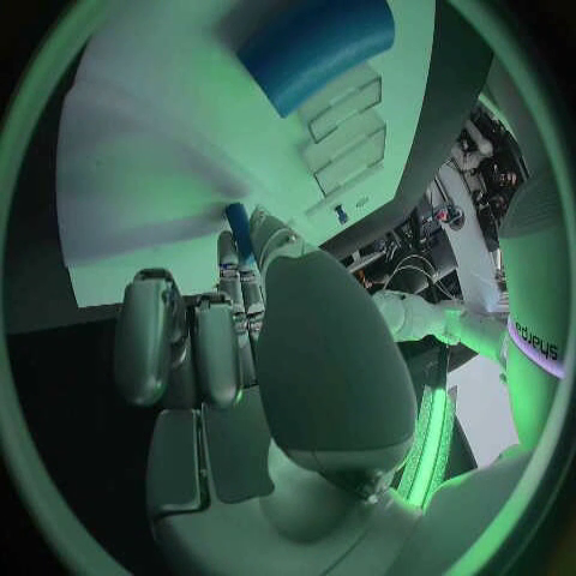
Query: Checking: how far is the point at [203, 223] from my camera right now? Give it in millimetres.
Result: Around 136 millimetres.
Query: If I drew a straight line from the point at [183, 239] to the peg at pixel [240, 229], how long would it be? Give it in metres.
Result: Around 0.066 metres.
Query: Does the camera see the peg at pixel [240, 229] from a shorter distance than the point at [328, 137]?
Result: No.
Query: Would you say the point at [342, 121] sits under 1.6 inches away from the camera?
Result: No.
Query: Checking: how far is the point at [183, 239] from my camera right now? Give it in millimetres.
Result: Around 137 millimetres.
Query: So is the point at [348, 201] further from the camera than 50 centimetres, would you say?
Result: No.
